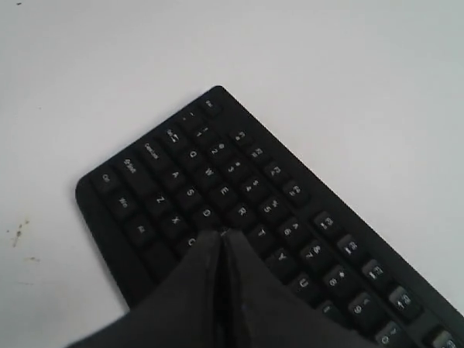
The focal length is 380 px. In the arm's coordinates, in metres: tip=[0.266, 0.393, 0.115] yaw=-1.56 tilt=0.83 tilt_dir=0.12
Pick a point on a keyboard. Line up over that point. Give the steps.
Keyboard: pixel (201, 174)
Spot straight below the gripper: (238, 320)
Error right in the image ~ -0.023 m
Error up in the image ~ 0.091 m
Image right, in the arm's axes = (cos(yaw), sin(yaw)) = (cos(-1.56), sin(-1.56)) = (0.011, -1.000)
Image up, in the arm's axes = (-sin(yaw), cos(yaw)) = (1.000, 0.011)
Move = error right * image right + error up * image up = -0.023 * (0.011, -1.000) + 0.091 * (1.000, 0.011) = (0.091, 0.024) m
Goal = tip + move = (0.266, 0.393) + (0.091, 0.024) = (0.357, 0.417) m
Length of the move = sqrt(0.091**2 + 0.024**2) = 0.094 m
Lined up already (within 0.02 m)? 0.094 >= 0.02, so no
